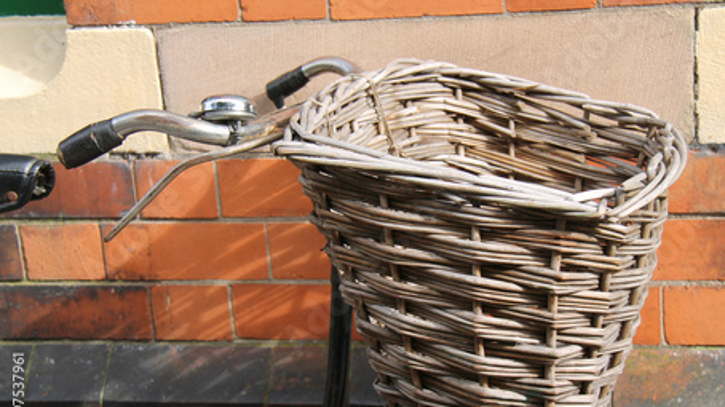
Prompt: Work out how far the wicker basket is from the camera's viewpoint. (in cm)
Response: Around 98.3 centimeters

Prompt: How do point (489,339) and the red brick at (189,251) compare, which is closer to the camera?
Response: Point (489,339)

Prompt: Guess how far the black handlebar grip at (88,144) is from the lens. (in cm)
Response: Around 112.9 centimeters

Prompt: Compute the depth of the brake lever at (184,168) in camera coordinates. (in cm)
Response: Around 111.9 centimeters

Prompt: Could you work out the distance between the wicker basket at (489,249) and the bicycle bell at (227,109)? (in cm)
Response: Around 32.8 centimeters

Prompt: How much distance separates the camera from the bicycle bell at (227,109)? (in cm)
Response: Around 113.0 centimeters

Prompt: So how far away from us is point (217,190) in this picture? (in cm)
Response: Around 165.6 centimeters

